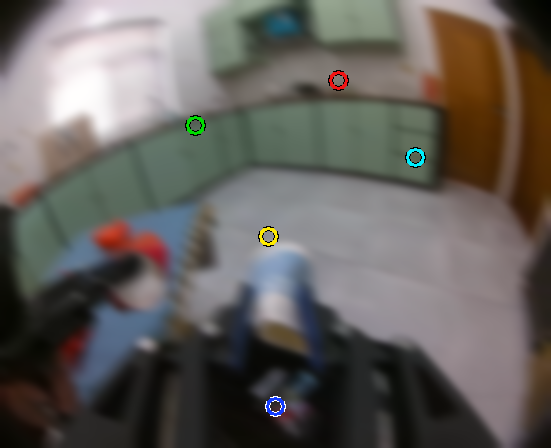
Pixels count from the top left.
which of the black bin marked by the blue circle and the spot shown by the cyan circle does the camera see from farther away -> The spot shown by the cyan circle.
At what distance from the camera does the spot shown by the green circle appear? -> That's 5.7 feet.
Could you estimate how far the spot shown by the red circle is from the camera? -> 6.1 feet or so.
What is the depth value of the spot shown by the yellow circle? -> Roughly 4.2 feet.
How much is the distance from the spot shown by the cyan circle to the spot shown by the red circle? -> approx 4.1 feet
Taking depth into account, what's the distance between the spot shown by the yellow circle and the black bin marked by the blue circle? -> Estimated: 3.1 feet.
